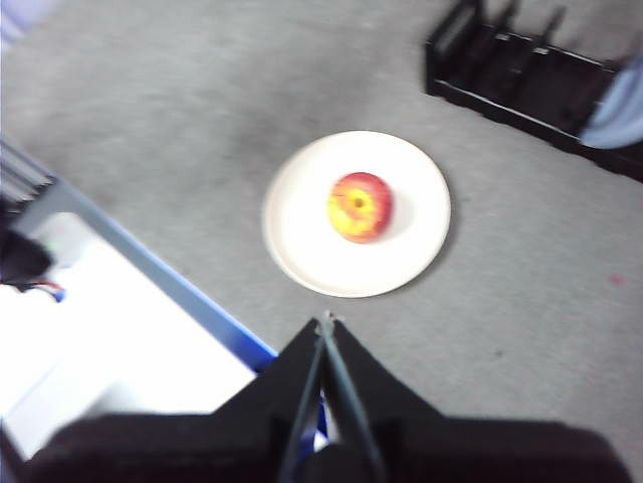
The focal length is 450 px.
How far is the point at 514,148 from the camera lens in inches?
20.09

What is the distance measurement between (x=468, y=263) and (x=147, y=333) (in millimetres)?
358

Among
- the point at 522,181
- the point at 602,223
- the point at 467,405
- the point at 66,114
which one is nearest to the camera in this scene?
the point at 467,405

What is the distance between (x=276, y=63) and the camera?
0.63 m

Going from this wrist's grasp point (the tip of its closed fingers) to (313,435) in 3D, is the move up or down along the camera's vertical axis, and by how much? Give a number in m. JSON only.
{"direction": "down", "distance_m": 0.021}

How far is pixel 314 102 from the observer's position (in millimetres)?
592

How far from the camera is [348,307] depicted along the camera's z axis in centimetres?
47.6

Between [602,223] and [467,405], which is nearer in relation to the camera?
[467,405]

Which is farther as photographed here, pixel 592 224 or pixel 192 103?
pixel 192 103

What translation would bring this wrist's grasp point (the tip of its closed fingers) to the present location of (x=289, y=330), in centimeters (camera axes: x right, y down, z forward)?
(-4.2, 7.0, 34.5)

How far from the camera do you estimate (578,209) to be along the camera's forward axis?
469mm

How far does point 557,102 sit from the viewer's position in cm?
51.8

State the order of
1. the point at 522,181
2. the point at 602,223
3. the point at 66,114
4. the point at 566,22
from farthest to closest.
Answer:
1. the point at 66,114
2. the point at 566,22
3. the point at 522,181
4. the point at 602,223

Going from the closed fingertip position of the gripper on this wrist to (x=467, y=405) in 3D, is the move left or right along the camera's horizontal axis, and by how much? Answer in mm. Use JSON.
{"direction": "right", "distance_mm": 127}

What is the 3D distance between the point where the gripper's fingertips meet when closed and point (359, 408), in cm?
5.2

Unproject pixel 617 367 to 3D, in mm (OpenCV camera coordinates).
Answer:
(257, 114, 406)

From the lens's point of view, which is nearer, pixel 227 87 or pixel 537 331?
pixel 537 331

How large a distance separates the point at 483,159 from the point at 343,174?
160 millimetres

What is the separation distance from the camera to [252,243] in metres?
0.53

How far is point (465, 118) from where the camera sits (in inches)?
21.21

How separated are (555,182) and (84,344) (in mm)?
548

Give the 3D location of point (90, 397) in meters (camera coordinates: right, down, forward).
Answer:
(-0.256, 0.170, 0.489)

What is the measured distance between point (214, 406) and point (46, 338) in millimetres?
228

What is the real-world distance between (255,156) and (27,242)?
10.89 inches

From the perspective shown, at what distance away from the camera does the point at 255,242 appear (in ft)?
1.73

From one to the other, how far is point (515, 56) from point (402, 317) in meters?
0.35

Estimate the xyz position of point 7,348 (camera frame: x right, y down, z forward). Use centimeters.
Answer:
(-37.9, 12.8, 53.4)
